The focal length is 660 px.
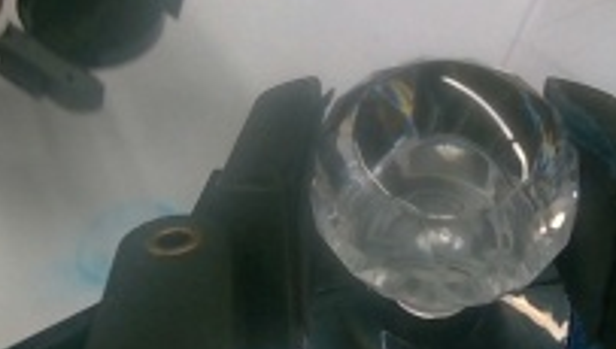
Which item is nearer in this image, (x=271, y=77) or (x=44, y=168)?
(x=44, y=168)

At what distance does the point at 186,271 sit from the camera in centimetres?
6.9

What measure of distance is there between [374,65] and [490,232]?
302mm

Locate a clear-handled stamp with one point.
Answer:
(441, 168)

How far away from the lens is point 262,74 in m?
0.375

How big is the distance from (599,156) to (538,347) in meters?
0.031

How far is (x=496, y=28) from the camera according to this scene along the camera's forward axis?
389 mm

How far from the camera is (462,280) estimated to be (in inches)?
3.11

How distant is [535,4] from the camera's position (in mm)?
281

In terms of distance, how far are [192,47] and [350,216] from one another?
13.11 inches

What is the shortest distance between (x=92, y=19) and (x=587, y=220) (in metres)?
0.216

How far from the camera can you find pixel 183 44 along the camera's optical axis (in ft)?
1.312

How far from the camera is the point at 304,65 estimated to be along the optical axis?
1.237 feet

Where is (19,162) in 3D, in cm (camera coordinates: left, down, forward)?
(14.1, -0.7, 34.2)

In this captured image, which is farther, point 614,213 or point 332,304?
point 332,304

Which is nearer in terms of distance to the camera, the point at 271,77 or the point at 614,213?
the point at 614,213

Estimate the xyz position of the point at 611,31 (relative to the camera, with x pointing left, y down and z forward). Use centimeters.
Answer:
(-12.5, -5.9, 25.7)

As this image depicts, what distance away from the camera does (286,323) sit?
8.0 cm
